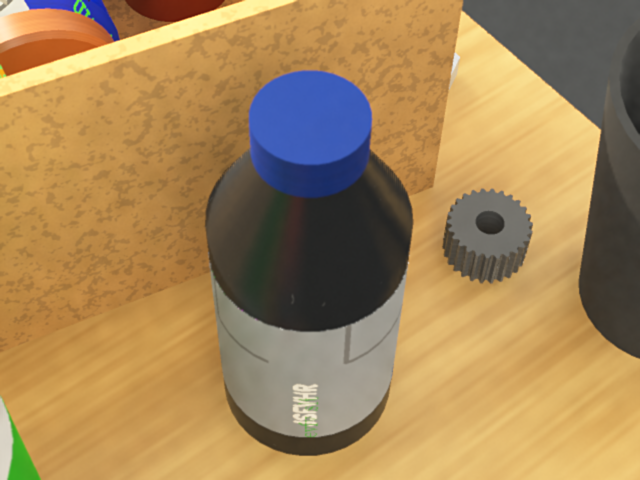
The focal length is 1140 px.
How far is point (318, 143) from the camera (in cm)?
27.1
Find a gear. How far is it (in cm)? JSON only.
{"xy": [487, 235], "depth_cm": 40.4}
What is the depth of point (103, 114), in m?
0.324
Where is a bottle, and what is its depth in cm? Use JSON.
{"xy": [308, 267], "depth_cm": 28.9}
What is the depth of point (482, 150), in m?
0.447
